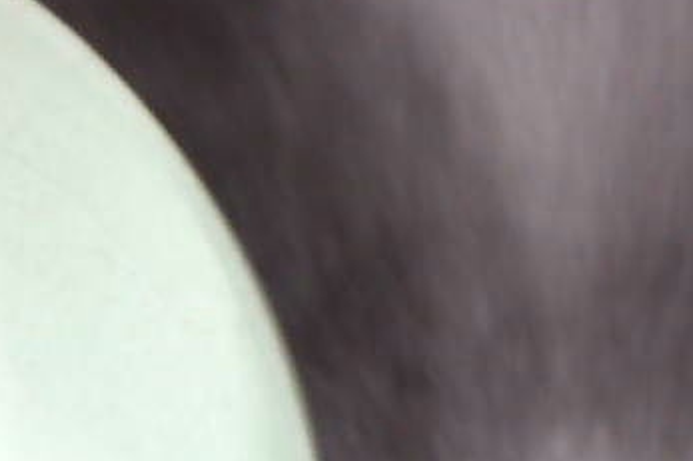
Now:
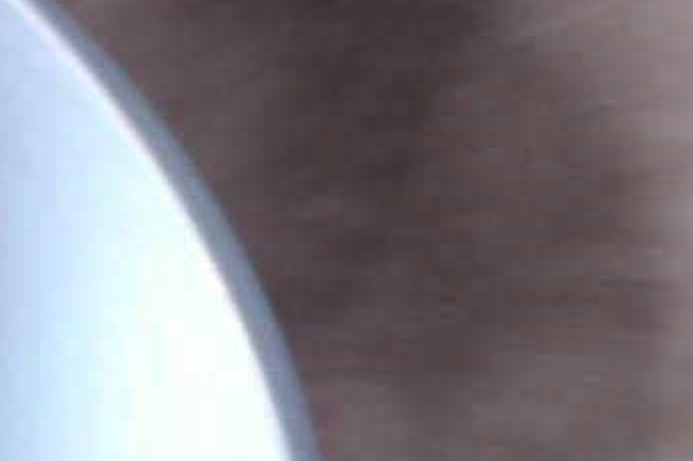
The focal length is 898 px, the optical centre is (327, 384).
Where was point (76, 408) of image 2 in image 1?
out of view
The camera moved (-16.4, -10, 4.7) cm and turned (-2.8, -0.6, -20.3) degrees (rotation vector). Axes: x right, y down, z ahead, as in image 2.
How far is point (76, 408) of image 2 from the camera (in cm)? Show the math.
Match in image 1: out of view, so can't triangulate
Depth by eye ≈ 16.8 cm
